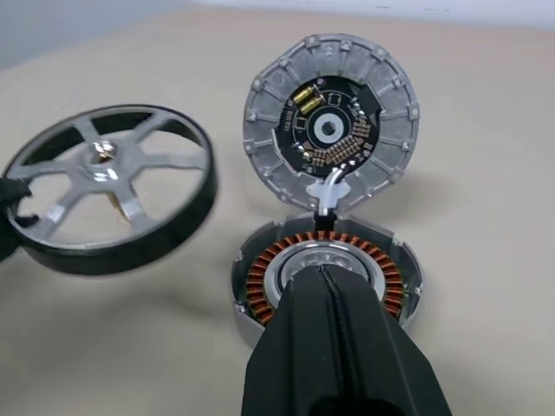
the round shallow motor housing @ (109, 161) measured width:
7.7 centimetres
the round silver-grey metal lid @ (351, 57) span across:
9.0 centimetres
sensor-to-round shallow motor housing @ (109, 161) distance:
15.2 centimetres
